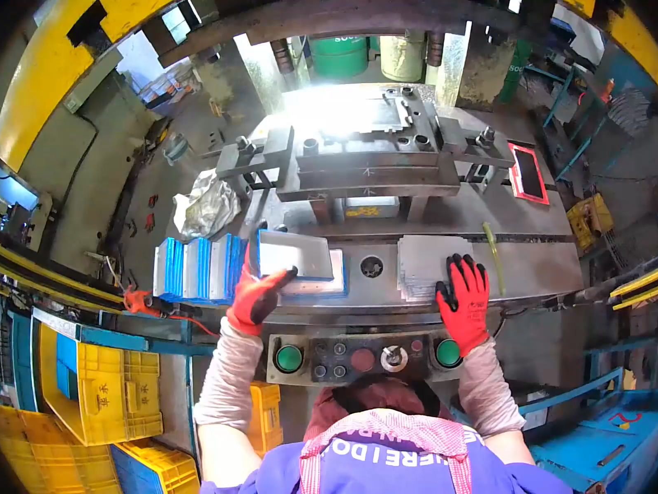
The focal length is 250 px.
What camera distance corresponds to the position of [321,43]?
177.0cm

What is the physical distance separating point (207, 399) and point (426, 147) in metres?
0.530

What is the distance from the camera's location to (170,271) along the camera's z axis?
1.550ft

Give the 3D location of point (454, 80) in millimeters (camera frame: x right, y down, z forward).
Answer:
(390, -531, 599)

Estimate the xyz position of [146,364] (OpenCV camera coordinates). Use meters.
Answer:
(-0.605, 0.377, 0.605)

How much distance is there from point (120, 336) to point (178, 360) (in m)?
0.268

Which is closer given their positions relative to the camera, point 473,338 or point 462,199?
point 473,338

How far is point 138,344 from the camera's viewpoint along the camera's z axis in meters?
0.470

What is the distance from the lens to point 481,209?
515 millimetres

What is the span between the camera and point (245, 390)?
0.348 m

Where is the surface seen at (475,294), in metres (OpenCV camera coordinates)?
(0.248, 0.078, 0.372)

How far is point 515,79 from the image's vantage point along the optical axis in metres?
1.834

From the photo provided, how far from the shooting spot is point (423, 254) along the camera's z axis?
454 mm

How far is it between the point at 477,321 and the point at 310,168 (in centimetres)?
38.4

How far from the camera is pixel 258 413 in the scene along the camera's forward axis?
33.84 inches

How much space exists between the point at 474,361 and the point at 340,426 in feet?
0.817

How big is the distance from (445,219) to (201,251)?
21.13 inches

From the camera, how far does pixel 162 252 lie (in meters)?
0.513

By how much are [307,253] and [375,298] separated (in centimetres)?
16.0

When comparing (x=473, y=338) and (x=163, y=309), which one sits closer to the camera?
(x=473, y=338)
